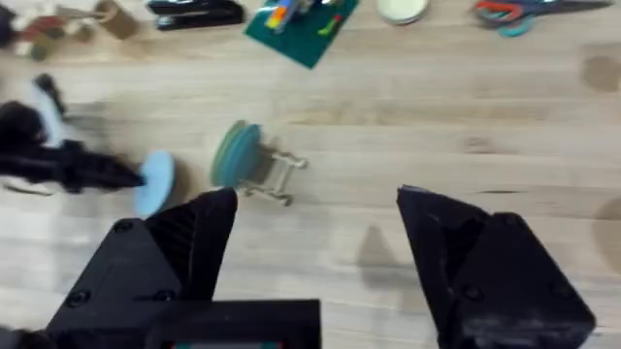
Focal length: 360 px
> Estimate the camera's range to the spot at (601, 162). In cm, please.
50.1
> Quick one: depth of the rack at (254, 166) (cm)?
58.6
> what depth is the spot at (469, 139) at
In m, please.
0.546
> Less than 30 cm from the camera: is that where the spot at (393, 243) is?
No.
